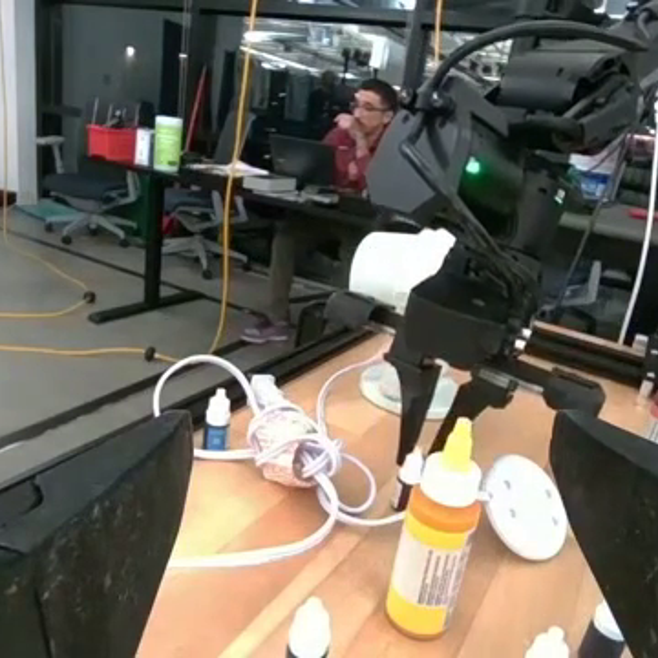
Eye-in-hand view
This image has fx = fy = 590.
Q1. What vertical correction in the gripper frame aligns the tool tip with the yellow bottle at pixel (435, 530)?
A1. You'd move 5.1 inches down.

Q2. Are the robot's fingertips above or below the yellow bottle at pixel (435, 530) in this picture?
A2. In the picture, the robot's fingertips are above the yellow bottle at pixel (435, 530).

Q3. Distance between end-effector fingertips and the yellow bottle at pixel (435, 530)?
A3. Estimated at 7.6 inches.

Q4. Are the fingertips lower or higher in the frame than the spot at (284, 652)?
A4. In the frame, the fingertips appear higher than the spot at (284, 652).

